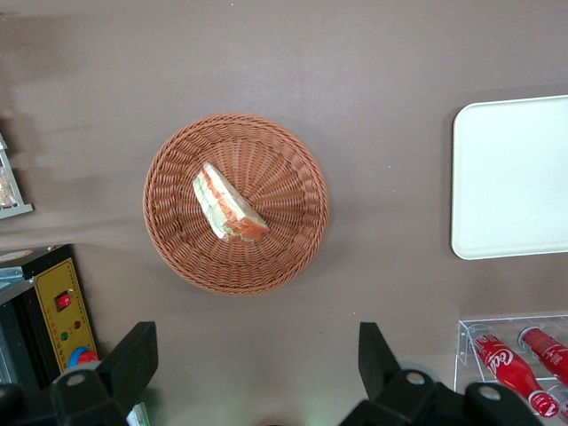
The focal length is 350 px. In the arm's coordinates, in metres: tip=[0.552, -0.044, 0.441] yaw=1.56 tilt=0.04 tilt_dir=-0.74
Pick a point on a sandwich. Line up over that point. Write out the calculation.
Sandwich: pixel (227, 203)
Going straight down, the gripper lands at: (283, 200)
Offset right in the picture ~ -0.078 m
Offset up in the picture ~ 0.009 m
Picture right, in the arm's axes = (cos(yaw), sin(yaw)) = (cos(1.56), sin(1.56)) = (0.011, 1.000)
Picture up, in the arm's axes = (-sin(yaw), cos(yaw)) = (-1.000, 0.011)
Move = offset right * picture right + offset up * picture up = -0.078 * (0.011, 1.000) + 0.009 * (-1.000, 0.011) = (-0.010, -0.078) m
New position = tip + move = (0.552, -0.044) + (-0.010, -0.078) = (0.542, -0.122) m
Length of the move = sqrt((-0.010)**2 + (-0.078)**2) = 0.079 m
Lined up before the move (within 0.02 m)? 0.079 >= 0.02, so no
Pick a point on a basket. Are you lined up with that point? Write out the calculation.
Basket: pixel (284, 248)
Going straight down, the gripper lands at: (283, 200)
Offset right in the picture ~ 0.000 m
Offset up in the picture ~ -0.085 m
Picture right, in the arm's axes = (cos(yaw), sin(yaw)) = (cos(1.56), sin(1.56)) = (0.011, 1.000)
Picture up, in the arm's axes = (-sin(yaw), cos(yaw)) = (-1.000, 0.011)
Move = offset right * picture right + offset up * picture up = 0.000 * (0.011, 1.000) + (-0.085) * (-1.000, 0.011) = (0.085, -0.001) m
New position = tip + move = (0.552, -0.044) + (0.085, -0.001) = (0.637, -0.045) m
Length of the move = sqrt(0.085**2 + (-0.001)**2) = 0.085 m
Lined up (within 0.02 m)? 0.085 >= 0.02, so no
